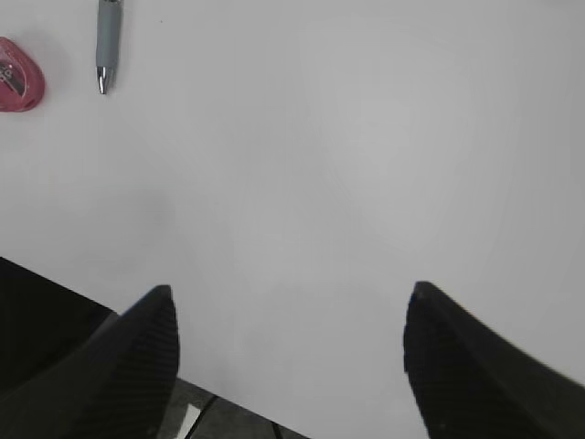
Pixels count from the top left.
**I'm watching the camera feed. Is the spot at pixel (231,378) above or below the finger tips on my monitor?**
Below.

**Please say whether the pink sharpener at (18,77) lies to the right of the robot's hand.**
No.

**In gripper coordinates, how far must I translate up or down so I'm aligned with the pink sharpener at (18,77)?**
Up by 3.1 centimetres.

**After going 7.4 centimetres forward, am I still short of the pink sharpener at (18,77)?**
Yes.

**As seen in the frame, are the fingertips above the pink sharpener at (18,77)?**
No.

